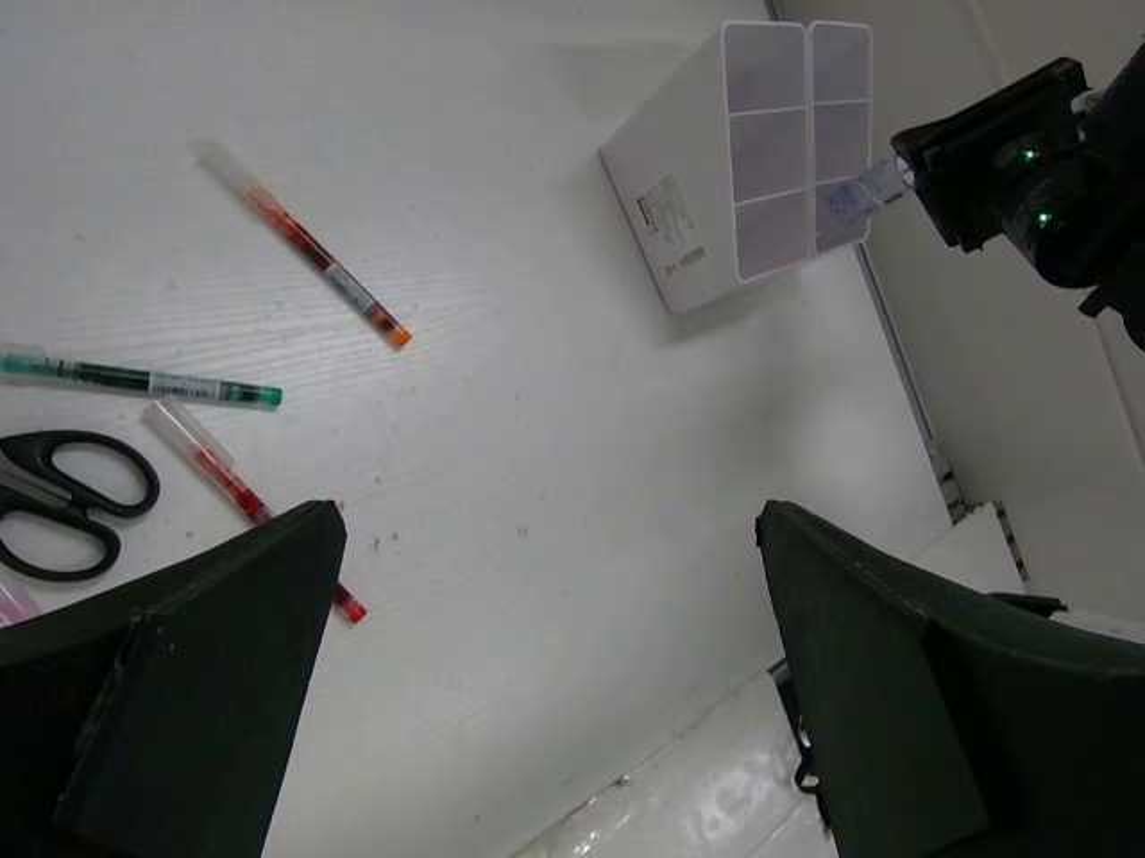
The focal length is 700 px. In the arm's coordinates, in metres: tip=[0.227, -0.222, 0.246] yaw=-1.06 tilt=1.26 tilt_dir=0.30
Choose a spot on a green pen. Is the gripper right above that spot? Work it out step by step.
Green pen: pixel (22, 361)
Spot straight below the gripper: (296, 597)
Gap right in the image ≈ -0.124 m
Gap up in the image ≈ 0.091 m
Image right, in the arm's axes = (cos(yaw), sin(yaw)) = (cos(-1.06), sin(-1.06)) = (0.489, -0.872)
Image up, in the arm's axes = (-sin(yaw), cos(yaw)) = (0.872, 0.489)
Move = gap right × image right + gap up × image up = -0.124 × (0.489, -0.872) + 0.091 × (0.872, 0.489) = (0.019, 0.153) m
New position = tip + move = (0.227, -0.222) + (0.019, 0.153) = (0.246, -0.069) m
Distance to move = √(0.019² + 0.153²) = 0.154 m
Lined up (within 0.02 m)? 0.154 ≥ 0.02, so no
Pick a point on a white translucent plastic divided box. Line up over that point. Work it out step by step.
White translucent plastic divided box: pixel (725, 165)
Spot straight below the gripper: (296, 597)
Gap right in the image ≈ 0.208 m
Gap up in the image ≈ 0.272 m
Image right, in the arm's axes = (cos(yaw), sin(yaw)) = (cos(-1.06), sin(-1.06)) = (0.489, -0.872)
Image up, in the arm's axes = (-sin(yaw), cos(yaw)) = (0.872, 0.489)
Move = gap right × image right + gap up × image up = 0.208 × (0.489, -0.872) + 0.272 × (0.872, 0.489) = (0.339, -0.048) m
New position = tip + move = (0.227, -0.222) + (0.339, -0.048) = (0.566, -0.270) m
Distance to move = √(0.339² + (-0.048)²) = 0.342 m
Already lined up (within 0.02 m)? 0.342 ≥ 0.02, so no
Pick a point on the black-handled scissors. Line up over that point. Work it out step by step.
Black-handled scissors: pixel (54, 496)
Spot straight below the gripper: (296, 597)
Gap right in the image ≈ -0.104 m
Gap up in the image ≈ 0.036 m
Image right, in the arm's axes = (cos(yaw), sin(yaw)) = (cos(-1.06), sin(-1.06)) = (0.489, -0.872)
Image up, in the arm's axes = (-sin(yaw), cos(yaw)) = (0.872, 0.489)
Move = gap right × image right + gap up × image up = -0.104 × (0.489, -0.872) + 0.036 × (0.872, 0.489) = (-0.019, 0.108) m
New position = tip + move = (0.227, -0.222) + (-0.019, 0.108) = (0.208, -0.114) m
Distance to move = √((-0.019)² + 0.108²) = 0.110 m
Already lined up (within 0.02 m)? 0.110 ≥ 0.02, so no
